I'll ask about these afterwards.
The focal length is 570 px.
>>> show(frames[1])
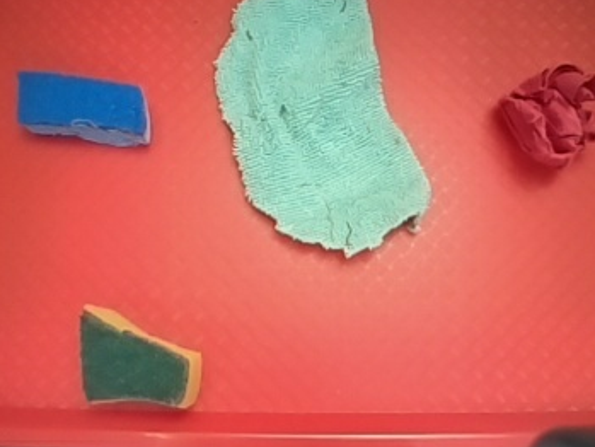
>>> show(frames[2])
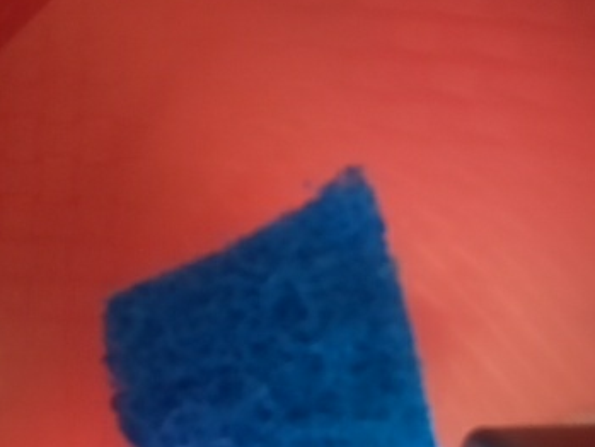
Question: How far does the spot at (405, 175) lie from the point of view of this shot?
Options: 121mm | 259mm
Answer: 121mm

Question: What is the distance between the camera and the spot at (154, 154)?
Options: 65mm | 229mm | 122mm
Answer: 122mm

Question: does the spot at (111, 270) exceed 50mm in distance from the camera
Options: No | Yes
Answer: Yes

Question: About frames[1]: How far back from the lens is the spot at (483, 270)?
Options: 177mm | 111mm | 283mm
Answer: 283mm

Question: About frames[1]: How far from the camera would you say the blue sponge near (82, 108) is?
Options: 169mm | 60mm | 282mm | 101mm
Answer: 282mm

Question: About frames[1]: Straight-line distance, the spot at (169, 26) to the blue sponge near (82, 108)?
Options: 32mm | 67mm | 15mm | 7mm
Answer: 67mm

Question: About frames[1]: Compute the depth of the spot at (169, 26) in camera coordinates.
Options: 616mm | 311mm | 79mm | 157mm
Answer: 311mm

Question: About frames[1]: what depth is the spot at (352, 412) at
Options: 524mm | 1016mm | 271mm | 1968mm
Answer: 271mm

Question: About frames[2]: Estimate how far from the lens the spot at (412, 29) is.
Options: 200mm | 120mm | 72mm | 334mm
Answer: 120mm

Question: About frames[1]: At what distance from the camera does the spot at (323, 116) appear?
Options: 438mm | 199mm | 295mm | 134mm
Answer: 295mm

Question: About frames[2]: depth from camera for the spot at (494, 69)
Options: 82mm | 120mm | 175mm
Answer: 120mm

